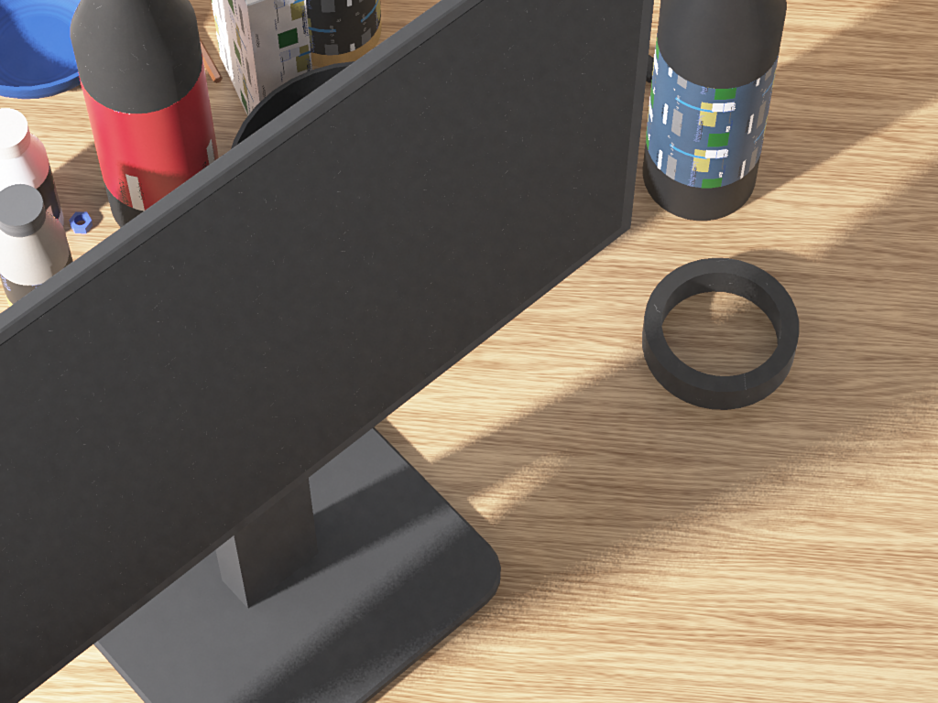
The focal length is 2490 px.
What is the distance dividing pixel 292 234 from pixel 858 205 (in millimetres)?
578

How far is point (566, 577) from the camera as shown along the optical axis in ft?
4.983

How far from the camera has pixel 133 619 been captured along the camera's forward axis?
1495mm

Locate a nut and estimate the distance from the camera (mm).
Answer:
(78, 218), 1642 mm

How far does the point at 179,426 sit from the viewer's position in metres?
1.241

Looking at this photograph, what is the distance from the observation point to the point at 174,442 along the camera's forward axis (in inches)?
49.22

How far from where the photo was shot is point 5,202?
1.489 metres

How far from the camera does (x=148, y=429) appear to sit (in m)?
1.221

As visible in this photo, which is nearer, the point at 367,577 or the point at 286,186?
the point at 286,186

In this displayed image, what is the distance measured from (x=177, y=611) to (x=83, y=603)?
195 millimetres

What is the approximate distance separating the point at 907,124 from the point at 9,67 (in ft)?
2.007

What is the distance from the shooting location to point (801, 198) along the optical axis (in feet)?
5.424

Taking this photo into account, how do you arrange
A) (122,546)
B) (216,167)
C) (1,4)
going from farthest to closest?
(1,4) → (122,546) → (216,167)

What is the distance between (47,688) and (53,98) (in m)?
0.430

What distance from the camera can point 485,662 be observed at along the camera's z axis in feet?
4.893

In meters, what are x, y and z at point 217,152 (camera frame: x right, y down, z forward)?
(-0.163, -0.129, 1.616)

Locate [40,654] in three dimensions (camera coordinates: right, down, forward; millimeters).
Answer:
(-225, 159, 1311)
